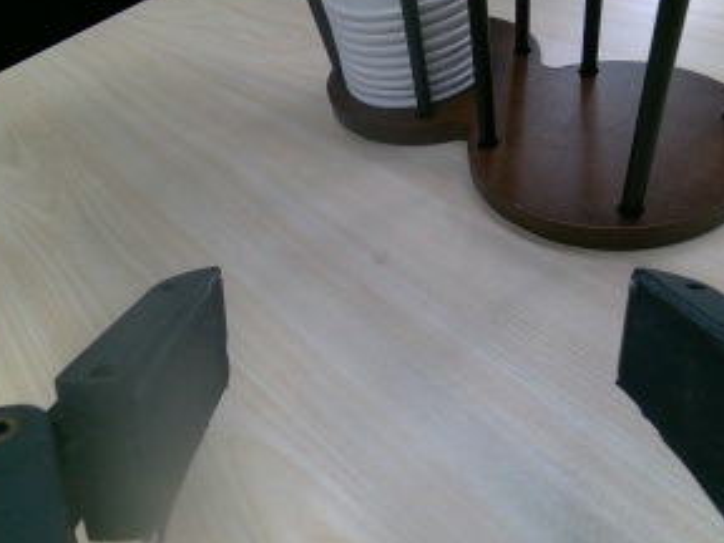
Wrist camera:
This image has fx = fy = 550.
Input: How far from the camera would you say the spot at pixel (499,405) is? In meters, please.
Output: 0.156 m
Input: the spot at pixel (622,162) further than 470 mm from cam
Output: no
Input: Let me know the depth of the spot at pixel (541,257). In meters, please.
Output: 0.188 m
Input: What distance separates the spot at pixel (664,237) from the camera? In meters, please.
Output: 0.176 m
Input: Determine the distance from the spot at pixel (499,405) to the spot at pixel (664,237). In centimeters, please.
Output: 8.1 cm
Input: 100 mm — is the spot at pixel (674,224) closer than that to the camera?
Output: no
